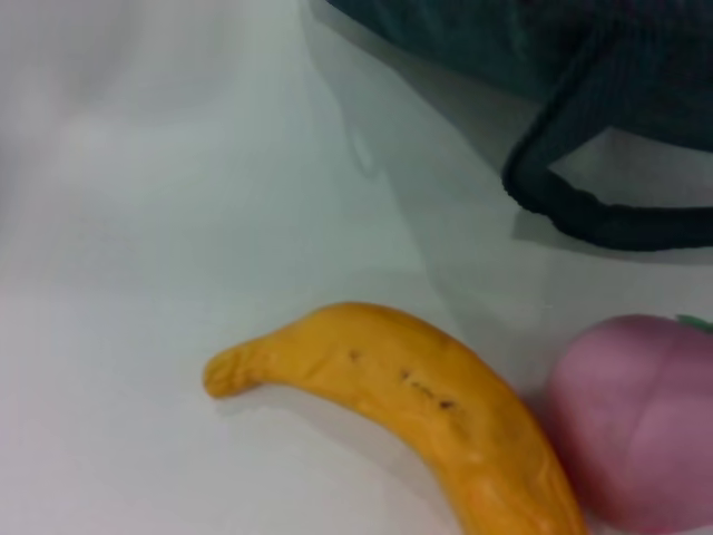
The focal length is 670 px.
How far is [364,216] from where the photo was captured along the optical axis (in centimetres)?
26.0

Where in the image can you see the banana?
(422,401)

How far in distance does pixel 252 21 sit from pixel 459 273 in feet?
0.444

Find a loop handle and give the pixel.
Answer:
(602,206)

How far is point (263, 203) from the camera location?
0.846 feet

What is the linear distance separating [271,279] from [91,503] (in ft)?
0.310

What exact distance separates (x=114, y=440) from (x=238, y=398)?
0.140ft

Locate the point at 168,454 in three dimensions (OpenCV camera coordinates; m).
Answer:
(-0.066, 0.062, 0.228)

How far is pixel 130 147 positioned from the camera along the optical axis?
0.848 feet

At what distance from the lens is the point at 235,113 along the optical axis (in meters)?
0.268

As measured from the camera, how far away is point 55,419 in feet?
0.748

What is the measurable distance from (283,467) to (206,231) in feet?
0.296

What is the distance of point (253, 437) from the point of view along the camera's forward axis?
0.233 m

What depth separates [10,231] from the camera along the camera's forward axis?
244 millimetres

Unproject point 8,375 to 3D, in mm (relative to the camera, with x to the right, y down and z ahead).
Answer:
(-120, 36, 230)

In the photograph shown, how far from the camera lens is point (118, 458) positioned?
226mm
